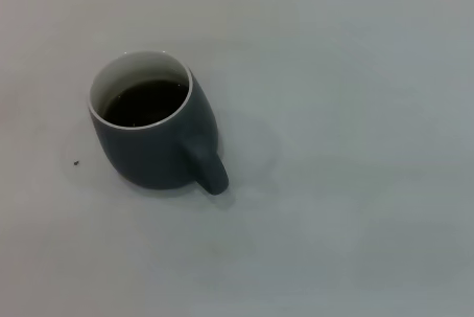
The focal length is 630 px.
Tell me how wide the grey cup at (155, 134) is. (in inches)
~3.9 in.

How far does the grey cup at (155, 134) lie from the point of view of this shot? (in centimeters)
~48.5 cm.

